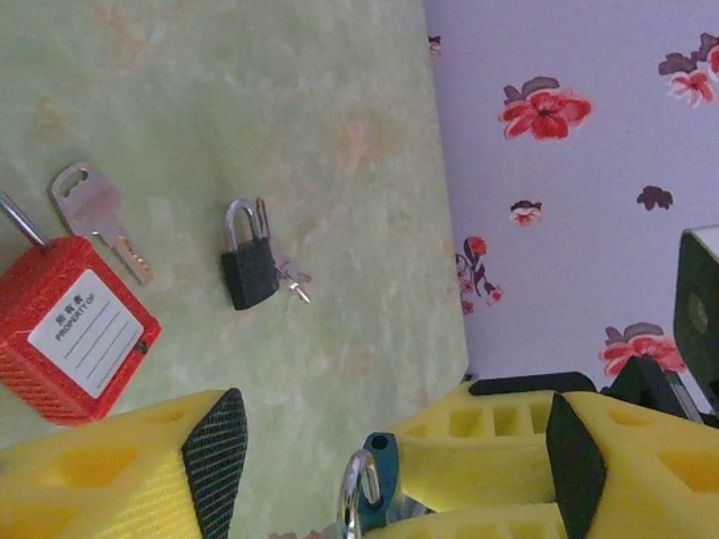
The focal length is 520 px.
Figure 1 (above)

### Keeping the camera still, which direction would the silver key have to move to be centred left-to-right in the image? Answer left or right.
Right.

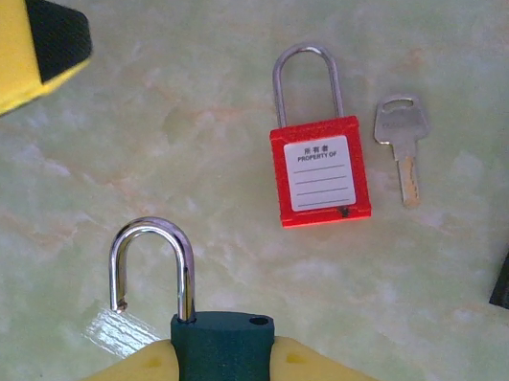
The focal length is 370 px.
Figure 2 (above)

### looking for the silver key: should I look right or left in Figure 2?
Right.

